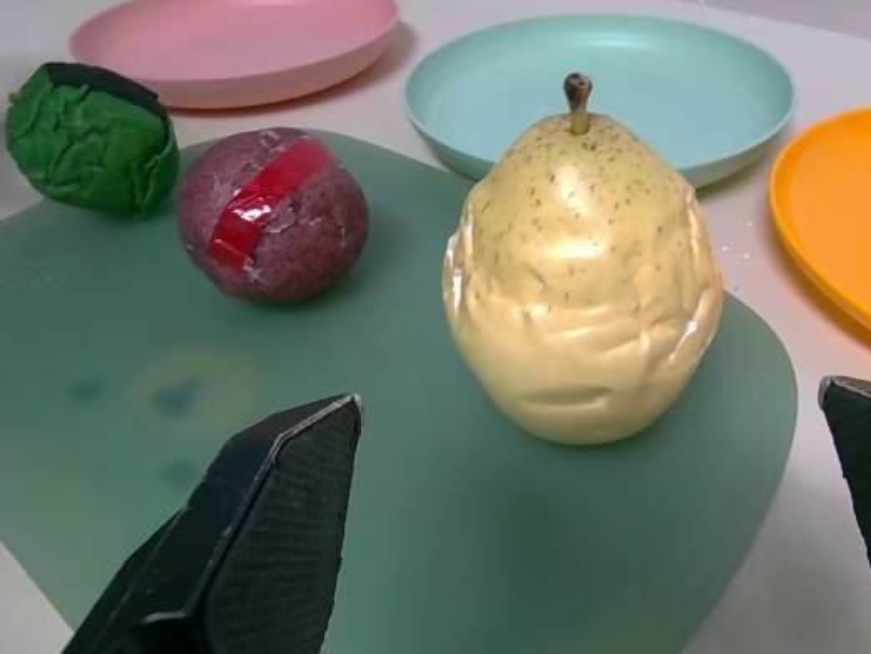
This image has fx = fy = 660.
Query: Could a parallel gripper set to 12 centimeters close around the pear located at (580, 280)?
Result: Yes.
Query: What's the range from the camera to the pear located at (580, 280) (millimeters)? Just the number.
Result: 140
